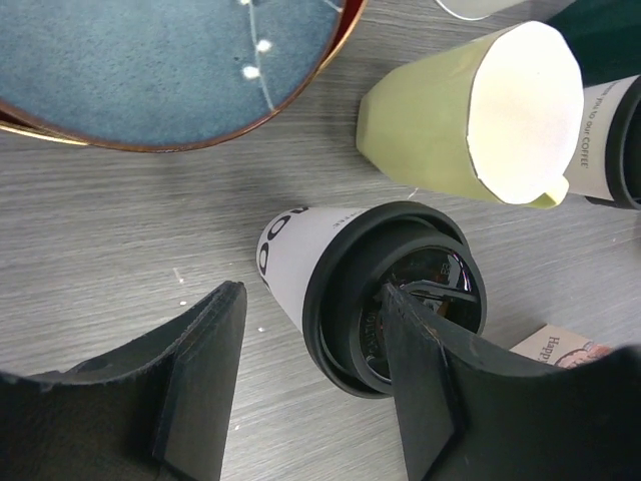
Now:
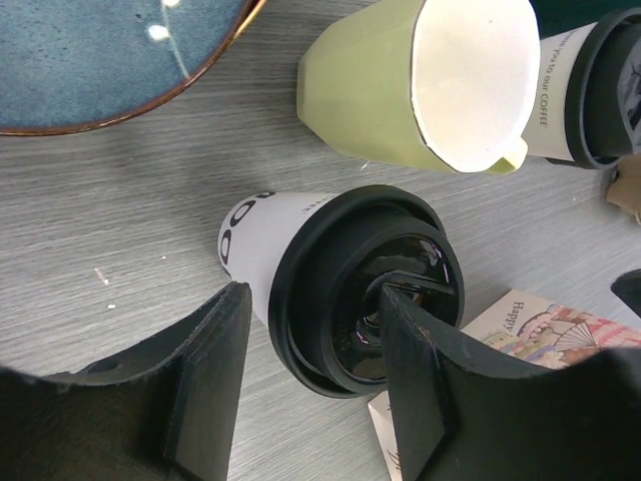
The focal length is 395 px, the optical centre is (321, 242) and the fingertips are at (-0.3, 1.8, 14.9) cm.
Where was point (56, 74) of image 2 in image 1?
[170, 103]
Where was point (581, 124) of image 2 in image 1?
[621, 167]
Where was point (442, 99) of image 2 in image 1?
[493, 139]
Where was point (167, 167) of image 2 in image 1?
[242, 185]
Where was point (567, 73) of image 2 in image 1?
[608, 120]
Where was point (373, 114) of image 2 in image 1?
[430, 148]
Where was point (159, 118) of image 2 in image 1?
[240, 142]
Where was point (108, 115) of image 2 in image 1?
[207, 138]
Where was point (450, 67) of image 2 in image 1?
[501, 111]
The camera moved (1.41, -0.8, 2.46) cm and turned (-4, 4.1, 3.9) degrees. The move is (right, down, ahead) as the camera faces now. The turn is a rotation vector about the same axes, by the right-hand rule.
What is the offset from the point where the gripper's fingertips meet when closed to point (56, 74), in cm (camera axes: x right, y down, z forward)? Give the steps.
Match in image 1: (170, 103)
Lens distortion: small
Without the rotation = (170, 103) rotated by (4, -4.1, -3.9) degrees = (121, 78)
Disparity in x = 121 - 56 = 65 px
Pixels from centre = 121 - 321 = -200 px
Depth = (focal length × move right - pixels from centre × move ahead) / disparity = (395 × 1.41 - (-200) × 2.46) / 65 = (556.95 - (-492)) / 65 = 1048.95 / 65 = 16.1 cm
Right of the camera ≈ -10.9 cm
Down from the camera ≈ -7.0 cm
Offset = (right, down, depth) - fingertips = (-10.9, -7.0, 16.1) - (-0.3, 1.8, 14.9) = (-10.6, -8.8, 1.2) cm
If I closed now, would that point be between the fingertips? no
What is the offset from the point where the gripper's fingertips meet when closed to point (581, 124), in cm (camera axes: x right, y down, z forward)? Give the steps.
Match in image 1: (621, 167)
Lens distortion: small
Without the rotation = (621, 167) rotated by (4, -4.1, -3.9) degrees = (577, 124)
Disparity in x = 577 - 581 = -4 px, too small to triangulate
Depth by eye ≈ 21.7 cm
Right of the camera ≈ 14.5 cm
Down from the camera ≈ -6.6 cm
Offset = (right, down, depth) - fingertips = (14.5, -6.6, 21.7) - (-0.3, 1.8, 14.9) = (14.8, -8.4, 6.8) cm
If I closed now, would that point be between the fingertips? no
